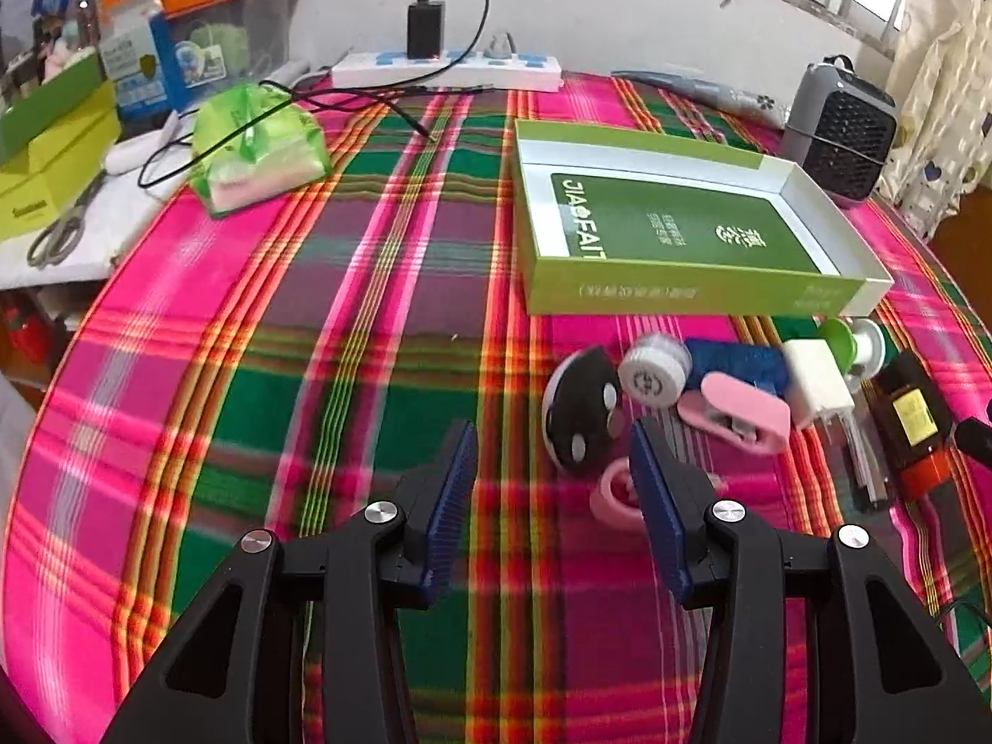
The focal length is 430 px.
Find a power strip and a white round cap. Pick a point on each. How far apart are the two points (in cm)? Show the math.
Power strip: at (506, 76), depth ≈ 40.6 cm
White round cap: at (652, 378), depth ≈ 16.2 cm
Gap across the image ≈ 29.2 cm
Depth gap = 40.6 - 16.2 = 24.4 cm
Total distance = sqrt(gap across the image^2 + depth gap^2) = sqrt(29.2^2 + 24.4^2) = 38.1 cm
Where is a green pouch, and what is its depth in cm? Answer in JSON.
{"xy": [255, 157], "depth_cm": 20.7}
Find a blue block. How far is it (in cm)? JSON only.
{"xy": [742, 364], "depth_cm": 17.9}
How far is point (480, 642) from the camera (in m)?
0.105
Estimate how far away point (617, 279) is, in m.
0.187
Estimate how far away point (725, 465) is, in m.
0.160
